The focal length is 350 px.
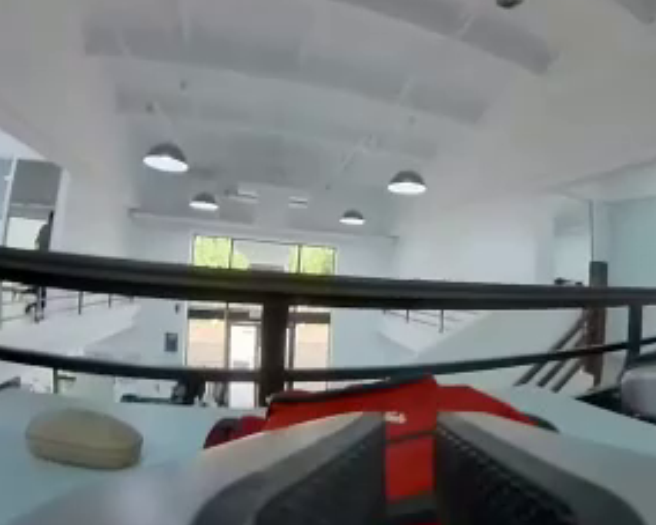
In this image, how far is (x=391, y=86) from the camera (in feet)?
14.024

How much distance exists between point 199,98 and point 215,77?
1.937 feet

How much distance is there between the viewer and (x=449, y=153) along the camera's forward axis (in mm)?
5482

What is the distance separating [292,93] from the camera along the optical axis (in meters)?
4.606

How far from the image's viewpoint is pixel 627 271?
3.865m

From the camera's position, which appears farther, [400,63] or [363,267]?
[363,267]

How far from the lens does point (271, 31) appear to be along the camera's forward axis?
3549 millimetres

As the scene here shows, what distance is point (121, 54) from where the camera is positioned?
12.568 feet

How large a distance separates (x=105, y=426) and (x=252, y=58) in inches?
179.20

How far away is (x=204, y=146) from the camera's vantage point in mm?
6145

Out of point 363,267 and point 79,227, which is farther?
point 363,267

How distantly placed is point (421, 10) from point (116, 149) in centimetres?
516.3

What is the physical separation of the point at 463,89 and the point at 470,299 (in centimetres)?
422.5

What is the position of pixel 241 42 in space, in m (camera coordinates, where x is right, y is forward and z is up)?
(-1.145, 3.821, 2.622)

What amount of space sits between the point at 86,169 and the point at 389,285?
5826 millimetres

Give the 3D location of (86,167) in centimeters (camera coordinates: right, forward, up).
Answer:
(-374.8, 491.7, 136.3)

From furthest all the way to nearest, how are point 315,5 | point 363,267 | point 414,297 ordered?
1. point 363,267
2. point 315,5
3. point 414,297

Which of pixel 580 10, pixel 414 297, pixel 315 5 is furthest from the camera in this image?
pixel 315 5

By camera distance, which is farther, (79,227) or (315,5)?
(79,227)

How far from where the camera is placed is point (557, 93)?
312.7 centimetres

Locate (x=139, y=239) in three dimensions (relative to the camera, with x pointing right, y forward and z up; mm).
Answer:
(-3936, 7104, 434)

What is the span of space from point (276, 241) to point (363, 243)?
1.903 m

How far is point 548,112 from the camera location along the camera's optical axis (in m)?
3.303
